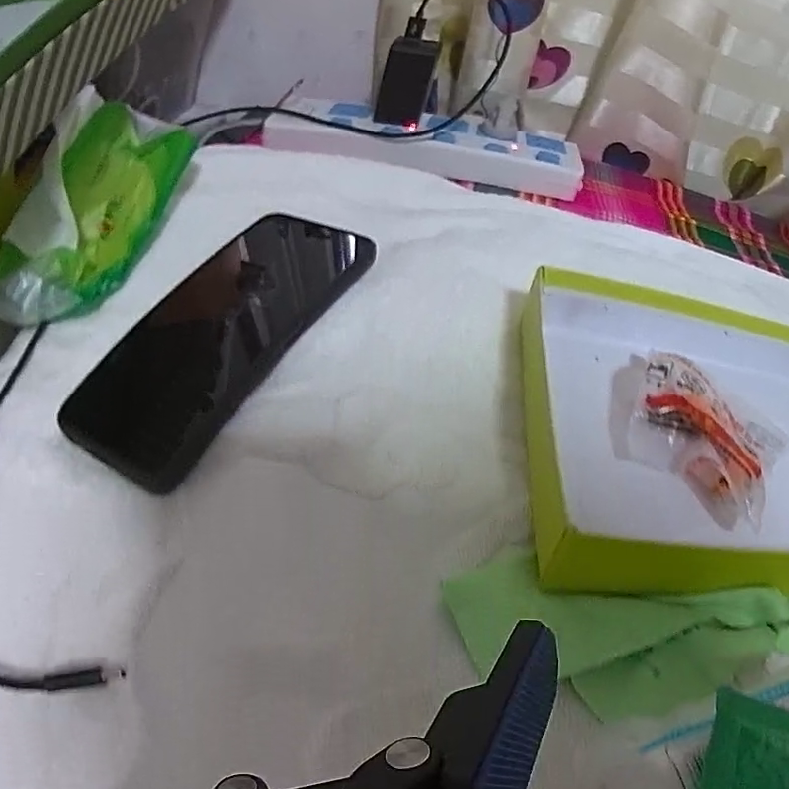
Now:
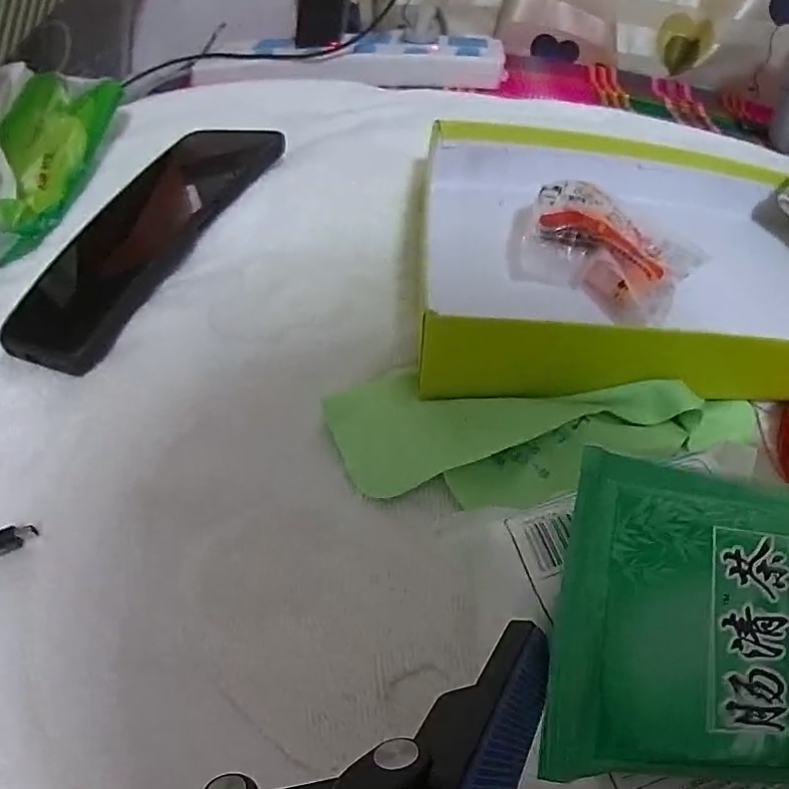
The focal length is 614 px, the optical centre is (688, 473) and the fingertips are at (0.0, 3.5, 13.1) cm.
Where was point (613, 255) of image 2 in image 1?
[714, 448]
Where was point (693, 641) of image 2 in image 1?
out of view
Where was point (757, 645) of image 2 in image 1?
out of view
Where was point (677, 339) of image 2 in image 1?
[779, 557]
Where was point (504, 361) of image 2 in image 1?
[631, 571]
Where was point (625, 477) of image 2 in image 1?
[747, 716]
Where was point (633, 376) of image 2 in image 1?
[735, 582]
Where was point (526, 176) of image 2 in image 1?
[620, 331]
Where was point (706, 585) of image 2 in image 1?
out of view
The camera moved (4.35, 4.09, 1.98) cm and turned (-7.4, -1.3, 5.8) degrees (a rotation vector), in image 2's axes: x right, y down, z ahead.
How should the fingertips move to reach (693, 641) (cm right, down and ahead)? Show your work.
Same point in image 1: out of view, so can't triangulate
Estimated depth ~ 11.8 cm
Right of the camera = (x - centre x) * depth / focal length = (693 - 688) * 11.8 / 614 = 0.1 cm
Down from the camera = (y - centre y) * depth / focal length = (641 - 473) * 11.8 / 614 = 3.2 cm
From the fingertips = (right, down, depth) - fingertips = (0.1, 3.2, 11.8) - (0.0, 3.5, 13.1) = (0.1, -0.3, -1.3) cm
Would closing now pinch that exact spot? yes
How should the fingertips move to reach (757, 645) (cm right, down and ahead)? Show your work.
Same point in image 1: out of view, so can't triangulate
Estimated depth ~ 12.2 cm
Right of the camera = (x - centre x) * depth / focal length = (757 - 688) * 12.2 / 614 = 1.4 cm
Down from the camera = (y - centre y) * depth / focal length = (645 - 473) * 12.2 / 614 = 3.4 cm
From the fingertips = (right, down, depth) - fingertips = (1.4, 3.4, 12.2) - (0.0, 3.5, 13.1) = (1.4, -0.1, -0.9) cm
Would closing now pinch that exact spot? yes
